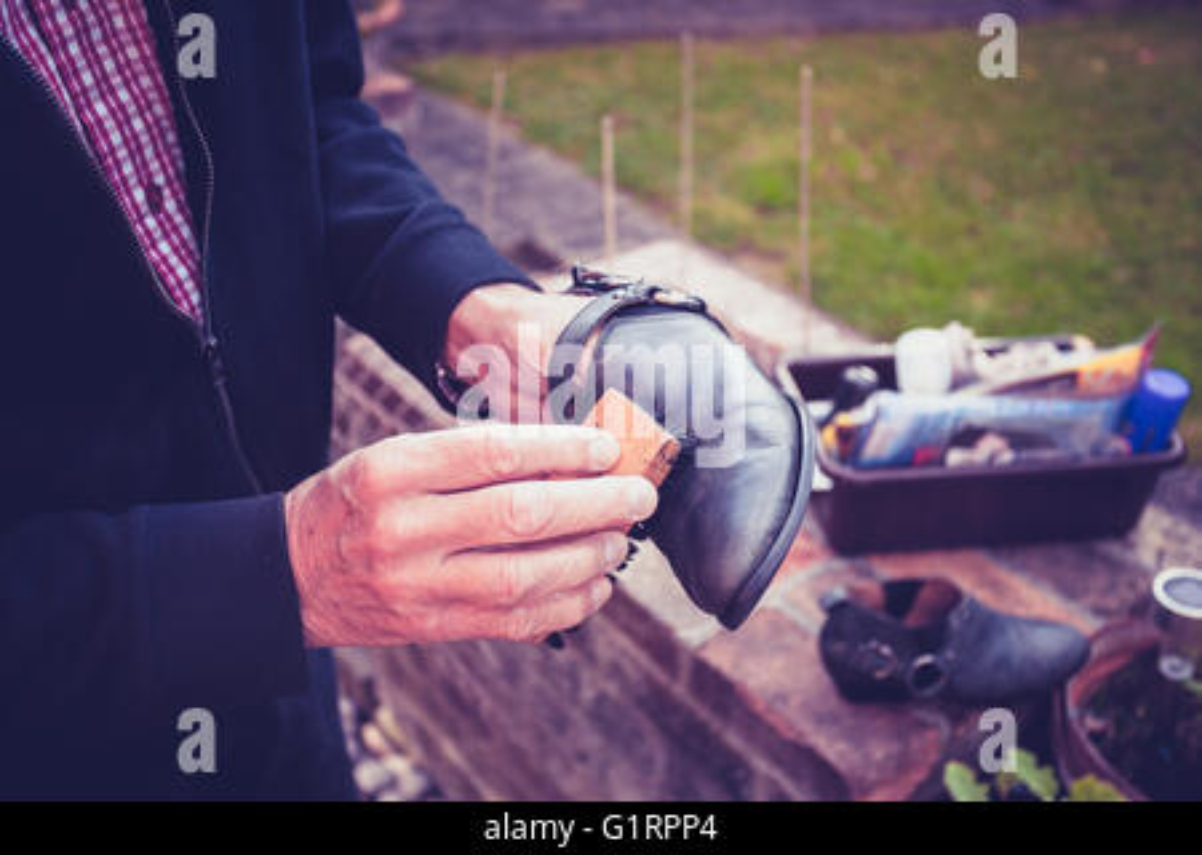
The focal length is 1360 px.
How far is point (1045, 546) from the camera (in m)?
1.254
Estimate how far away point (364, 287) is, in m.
0.921
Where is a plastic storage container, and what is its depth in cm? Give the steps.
Pixel: (970, 487)
Endpoints: (821, 466), (1141, 508)
Size in pixels = √((1141 - 821)² + (508 - 466)²) = 323 px
Real size ≈ 28.7 cm
Distance from the camera = focal length · real size / size in pixels = 1360 · 28.7 / 323 = 120.8 cm
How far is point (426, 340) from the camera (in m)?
0.889
